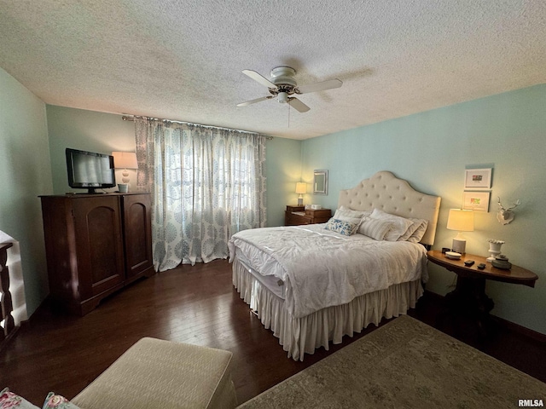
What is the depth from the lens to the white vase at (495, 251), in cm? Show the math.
Edges: (490, 239), (490, 261)
Real size across the view ≈ 22.2 cm
Size in pixels = 261 - 239 = 22 px
Focal length ≈ 220 px
Depth = focal length · real size / size in pixels = 220 · 22.2 / 22 = 222.0 cm
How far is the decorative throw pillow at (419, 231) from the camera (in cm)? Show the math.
Edges: (427, 221), (412, 242)
Real size across the view ≈ 32.8 cm
Size in pixels = √((427 - 412)² + (242 - 221)²) = 26 px
Depth = focal length · real size / size in pixels = 220 · 32.8 / 26 = 277.5 cm
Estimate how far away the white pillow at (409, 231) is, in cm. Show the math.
Edges: (397, 240), (422, 219)
Real size across the view ≈ 40.9 cm
Size in pixels = √((422 - 397)² + (240 - 219)²) = 33 px
Depth = focal length · real size / size in pixels = 220 · 40.9 / 33 = 272.7 cm
